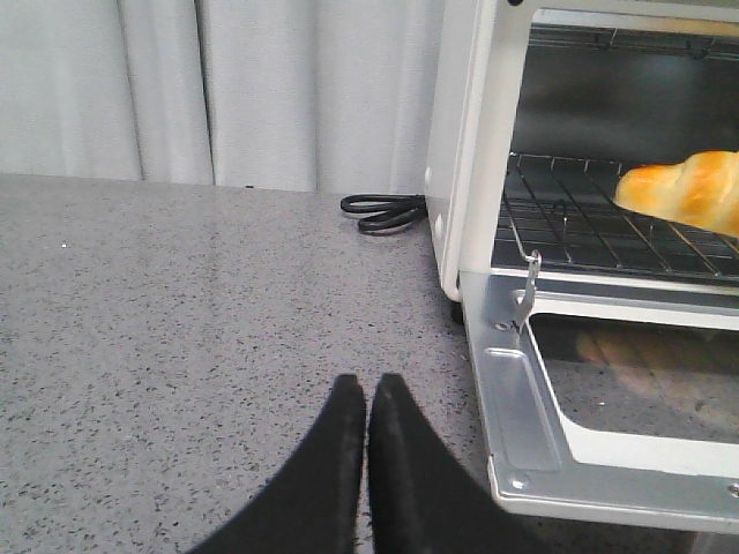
The spot at (219, 429): more than 21 cm from the lens or not? Yes or no? -> yes
The spot at (707, 508) from the spot at (361, 189), distance, in centimeters? Round it. -> distance from the spot at (707, 508) to the spot at (361, 189) is roughly 46 cm
depth of the spot at (707, 508)
(Unit: centimeters) Round it. -> The spot at (707, 508) is at a depth of 18 cm.
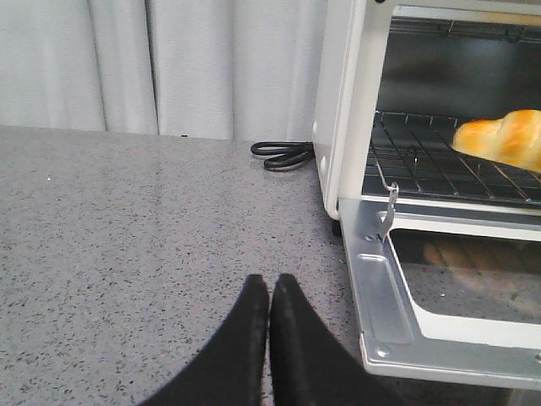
The spot at (135, 101): more than 80 cm from the lens or not? Yes or no? -> no
The spot at (211, 72) from the spot at (87, 145), distance, in centimeters? Round it. -> distance from the spot at (211, 72) to the spot at (87, 145) is roughly 19 cm
depth of the spot at (114, 77)
(Unit: centimeters) Round it. -> The spot at (114, 77) is at a depth of 57 cm.
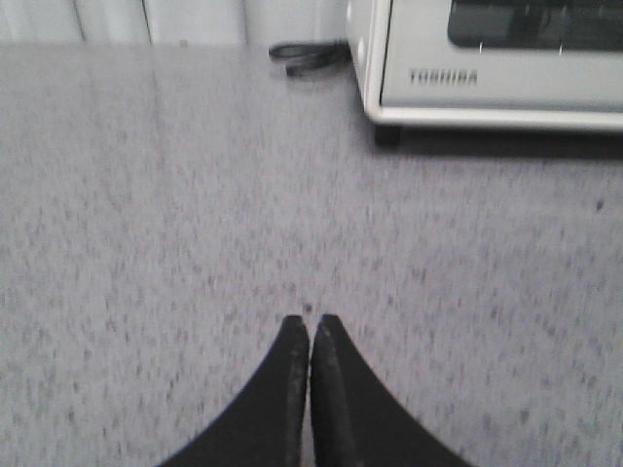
The spot at (209, 37): more than 100 cm from the lens or not? Yes or no? -> no
The spot at (618, 393) from the spot at (37, 209), distance, in centimeters? Round it. -> distance from the spot at (618, 393) to the spot at (37, 209) is roughly 28 cm
depth of the spot at (37, 209)
(Unit: centimeters) Round it. -> The spot at (37, 209) is at a depth of 26 cm.
